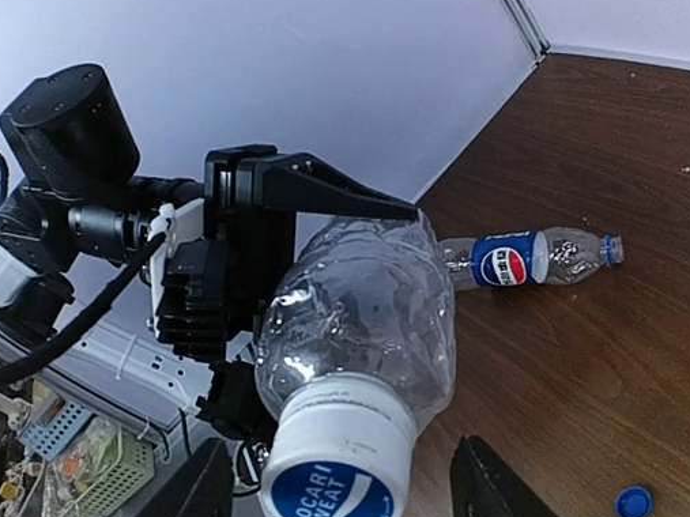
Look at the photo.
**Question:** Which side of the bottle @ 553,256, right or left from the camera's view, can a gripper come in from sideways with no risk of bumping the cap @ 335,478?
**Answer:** right

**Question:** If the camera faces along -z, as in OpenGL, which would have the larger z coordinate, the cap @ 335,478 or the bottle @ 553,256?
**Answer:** the cap

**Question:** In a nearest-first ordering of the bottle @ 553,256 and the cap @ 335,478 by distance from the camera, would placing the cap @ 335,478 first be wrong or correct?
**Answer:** correct

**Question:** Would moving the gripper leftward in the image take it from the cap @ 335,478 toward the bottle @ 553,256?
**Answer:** no

